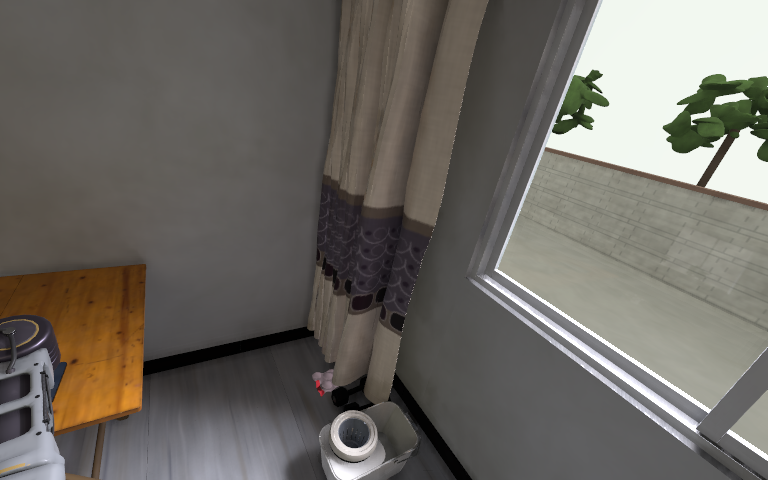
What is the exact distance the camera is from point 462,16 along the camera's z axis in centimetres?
101.6

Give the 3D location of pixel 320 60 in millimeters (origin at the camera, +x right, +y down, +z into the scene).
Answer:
(-290, -819, 1457)

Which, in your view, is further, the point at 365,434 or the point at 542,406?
the point at 365,434

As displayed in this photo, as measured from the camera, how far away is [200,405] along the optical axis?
1.602 m

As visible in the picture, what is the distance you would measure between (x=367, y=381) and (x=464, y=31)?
161.2 cm

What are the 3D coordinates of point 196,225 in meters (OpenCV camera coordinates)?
(-0.880, -0.068, 1.498)

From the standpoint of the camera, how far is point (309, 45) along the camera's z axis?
1.407m

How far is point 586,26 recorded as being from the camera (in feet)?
3.329

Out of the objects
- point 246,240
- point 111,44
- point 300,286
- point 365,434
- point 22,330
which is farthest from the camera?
point 300,286

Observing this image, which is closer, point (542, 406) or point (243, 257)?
point (542, 406)

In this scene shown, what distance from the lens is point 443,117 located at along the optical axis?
1.128 metres

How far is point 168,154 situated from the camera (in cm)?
131.9

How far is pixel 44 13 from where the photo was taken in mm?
994

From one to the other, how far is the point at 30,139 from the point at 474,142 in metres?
1.606

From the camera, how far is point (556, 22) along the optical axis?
1029 mm

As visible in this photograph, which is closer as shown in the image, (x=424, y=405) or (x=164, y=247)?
(x=164, y=247)

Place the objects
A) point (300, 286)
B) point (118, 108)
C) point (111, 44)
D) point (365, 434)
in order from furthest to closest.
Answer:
point (300, 286) → point (365, 434) → point (118, 108) → point (111, 44)

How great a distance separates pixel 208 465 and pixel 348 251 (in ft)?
3.607

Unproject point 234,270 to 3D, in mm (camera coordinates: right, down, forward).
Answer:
(-794, 162, 1696)

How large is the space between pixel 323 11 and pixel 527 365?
1.662 metres

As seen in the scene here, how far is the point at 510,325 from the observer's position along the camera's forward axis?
1.229 meters

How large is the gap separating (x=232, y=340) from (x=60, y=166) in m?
1.158

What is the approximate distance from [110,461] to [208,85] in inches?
62.70
